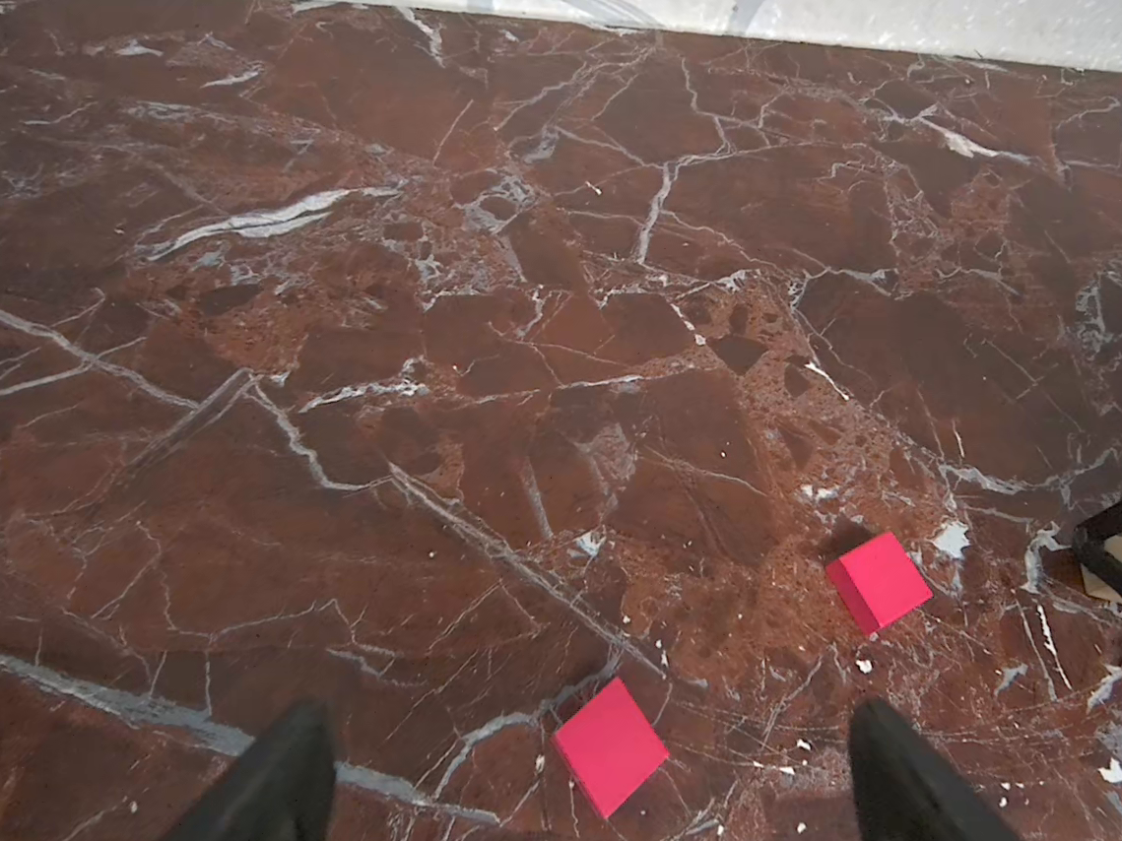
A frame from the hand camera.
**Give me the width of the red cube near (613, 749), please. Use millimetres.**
roughly 30 millimetres

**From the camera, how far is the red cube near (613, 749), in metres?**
Roughly 0.233 metres.

